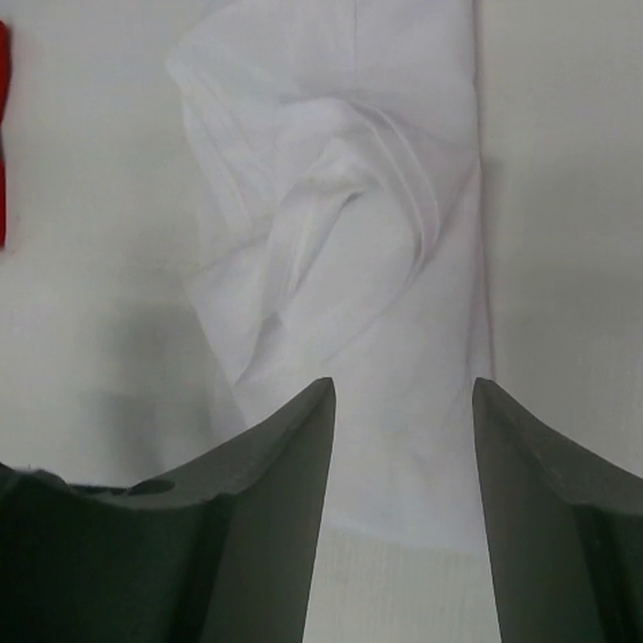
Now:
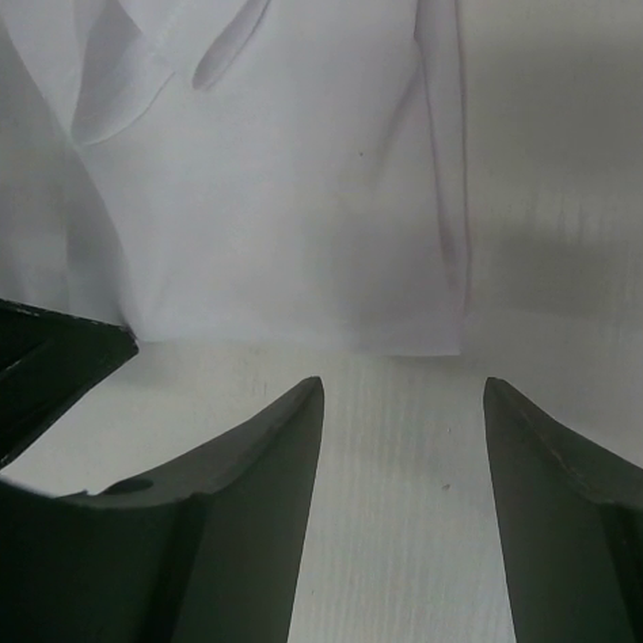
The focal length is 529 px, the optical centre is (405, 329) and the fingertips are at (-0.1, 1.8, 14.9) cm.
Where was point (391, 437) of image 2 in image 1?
[441, 606]
